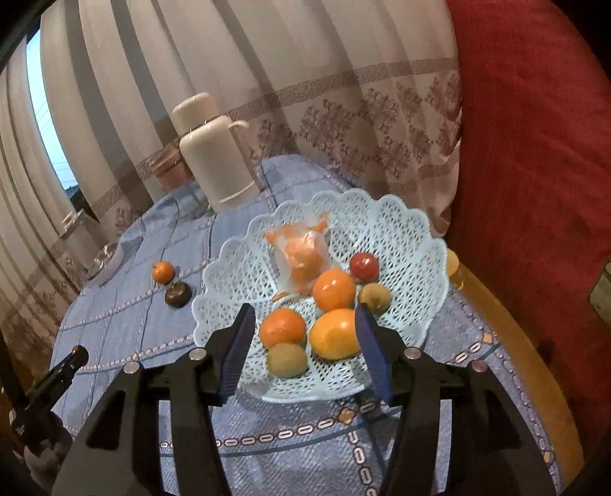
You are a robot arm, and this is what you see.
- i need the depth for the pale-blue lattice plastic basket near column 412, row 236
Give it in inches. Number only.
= 7.7
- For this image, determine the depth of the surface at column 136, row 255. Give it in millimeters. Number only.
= 482
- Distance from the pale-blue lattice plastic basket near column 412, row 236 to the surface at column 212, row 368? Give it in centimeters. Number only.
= 18.7
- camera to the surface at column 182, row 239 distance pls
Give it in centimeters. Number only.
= 44.0
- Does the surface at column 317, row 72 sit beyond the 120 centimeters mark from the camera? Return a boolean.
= False
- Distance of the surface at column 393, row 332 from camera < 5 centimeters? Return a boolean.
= False
